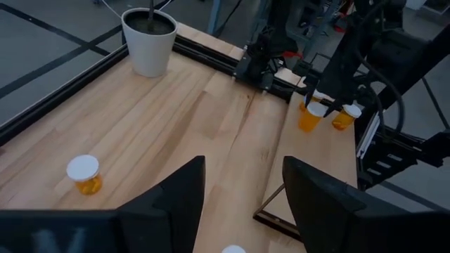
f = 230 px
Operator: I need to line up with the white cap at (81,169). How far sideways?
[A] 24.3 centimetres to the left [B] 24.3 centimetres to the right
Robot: A
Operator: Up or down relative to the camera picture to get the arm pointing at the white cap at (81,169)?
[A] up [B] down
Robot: B
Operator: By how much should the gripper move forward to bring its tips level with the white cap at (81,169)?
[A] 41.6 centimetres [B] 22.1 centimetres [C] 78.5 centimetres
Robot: B
